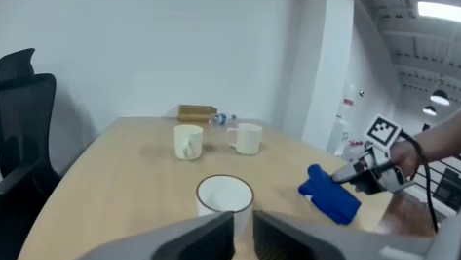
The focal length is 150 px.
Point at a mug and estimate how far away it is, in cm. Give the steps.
Position in the image: (188, 135)
Endpoints: (174, 142), (202, 142)
Apparent span = 202 - 174 = 28 px
True span: about 7.9 cm
Distance = focal length * true span / apparent span = 150 * 7.9 / 28 = 42.3 cm
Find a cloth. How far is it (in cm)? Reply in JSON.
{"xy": [326, 195], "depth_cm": 28.8}
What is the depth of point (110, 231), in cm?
17.2
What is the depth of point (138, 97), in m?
0.751
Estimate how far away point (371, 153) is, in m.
0.254
